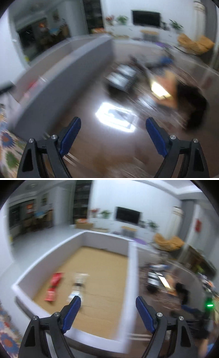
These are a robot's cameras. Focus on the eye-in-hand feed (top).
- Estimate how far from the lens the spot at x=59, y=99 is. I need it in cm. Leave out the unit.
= 18.9
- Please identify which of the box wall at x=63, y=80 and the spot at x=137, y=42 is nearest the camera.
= box wall at x=63, y=80
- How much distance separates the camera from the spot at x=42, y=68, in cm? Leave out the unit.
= 34.8
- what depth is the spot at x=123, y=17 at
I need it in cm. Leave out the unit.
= 221.1
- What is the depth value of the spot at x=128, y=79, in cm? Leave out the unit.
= 21.9
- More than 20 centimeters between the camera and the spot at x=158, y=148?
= No
